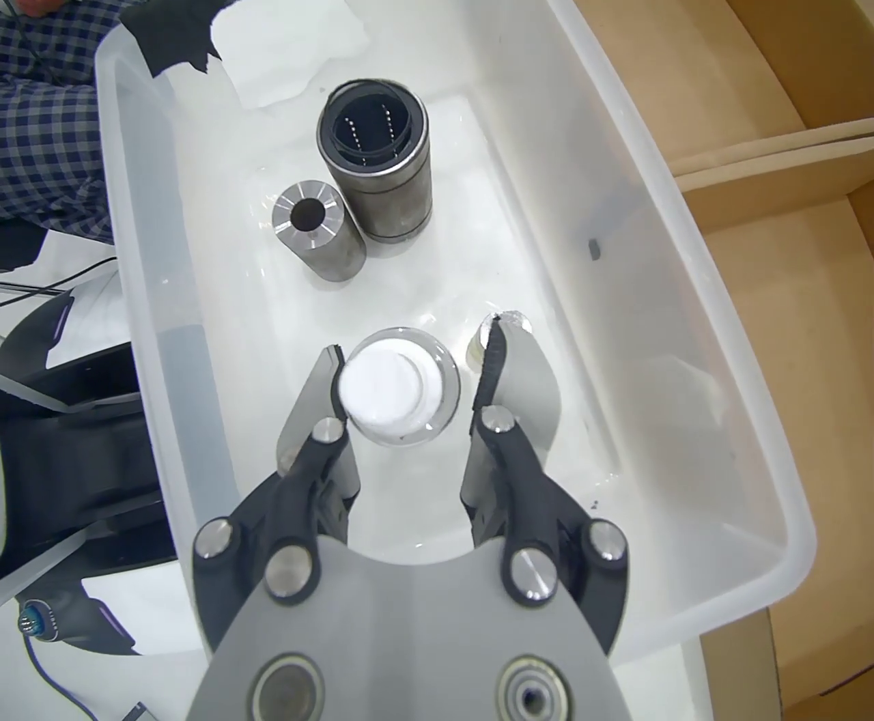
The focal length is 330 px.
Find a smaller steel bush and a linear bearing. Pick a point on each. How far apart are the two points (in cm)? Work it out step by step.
Smaller steel bush: pixel (317, 232), depth ~ 16.4 cm
Linear bearing: pixel (379, 164), depth ~ 14.8 cm
Offset across the image ~ 4.2 cm
Depth offset = 16.4 - 14.8 = 1.6 cm
Distance = sqrt(offset across the image**2 + depth offset**2) = sqrt(4.2**2 + 1.6**2) = 4.5 cm
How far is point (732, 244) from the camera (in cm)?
19.7
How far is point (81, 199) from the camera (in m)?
0.377
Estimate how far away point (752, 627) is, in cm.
16.5
